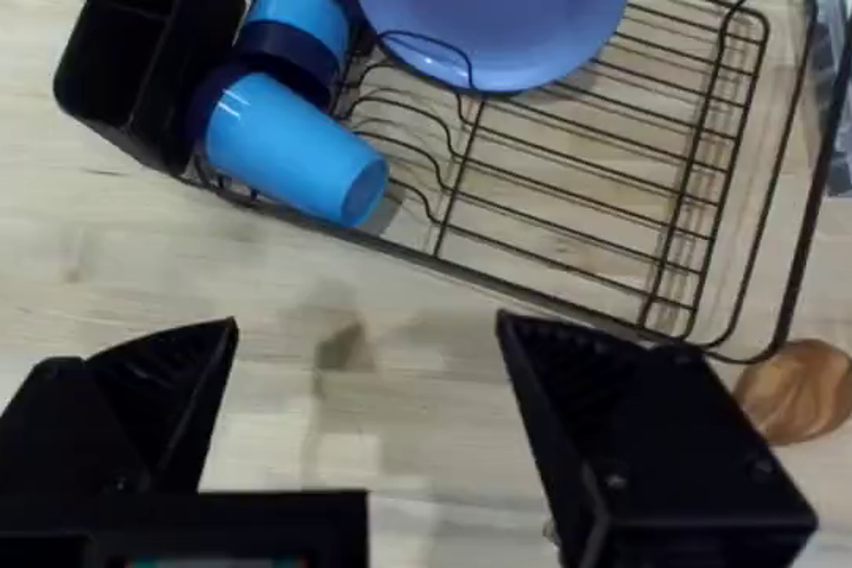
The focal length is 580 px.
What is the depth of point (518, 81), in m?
0.427
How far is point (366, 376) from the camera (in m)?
0.437
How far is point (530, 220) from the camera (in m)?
0.451
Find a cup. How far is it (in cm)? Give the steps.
Location: (276, 144)
Endpoints: (202, 103), (382, 193)
Apparent size = √((382 − 202)² + (193 − 103)²) = 201 px
Physical size ≈ 12.8 cm
Depth = focal length × physical size ÷ apparent size = 580 × 12.8 ÷ 201 = 36.9 cm
